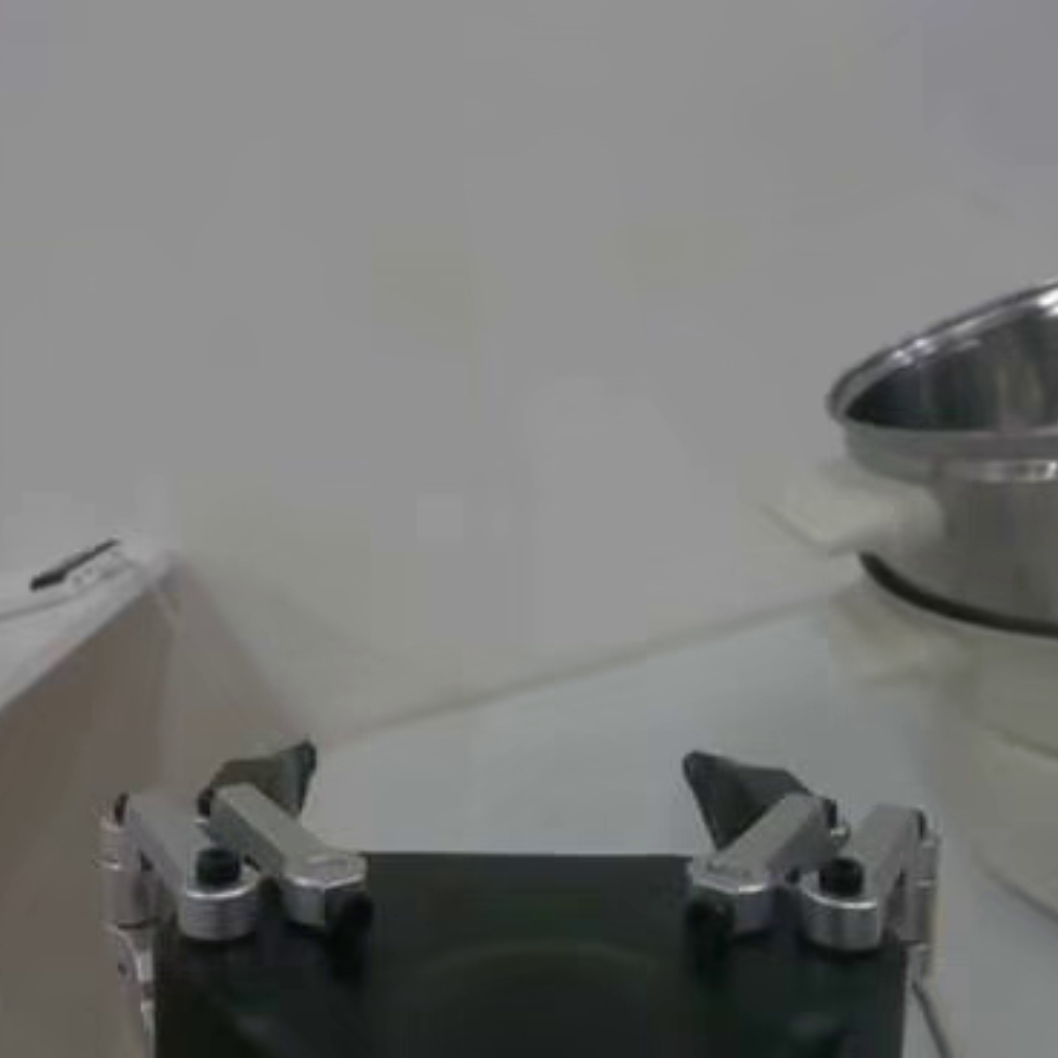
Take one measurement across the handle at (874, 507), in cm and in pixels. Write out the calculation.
True span ~ 6.9 cm
Endpoints: (769, 507), (938, 507)
Span in the image = 938 - 769 = 169 px
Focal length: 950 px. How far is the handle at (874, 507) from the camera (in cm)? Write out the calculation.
Distance = focal length * true span / span in the image = 950 * 6.9 / 169 = 38.8 cm
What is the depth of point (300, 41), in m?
0.683
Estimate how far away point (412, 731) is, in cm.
78.8
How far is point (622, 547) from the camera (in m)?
0.754
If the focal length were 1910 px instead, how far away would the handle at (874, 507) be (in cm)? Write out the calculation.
Distance = focal length * true span / span in the image = 1910 * 6.9 / 169 = 78.0 cm
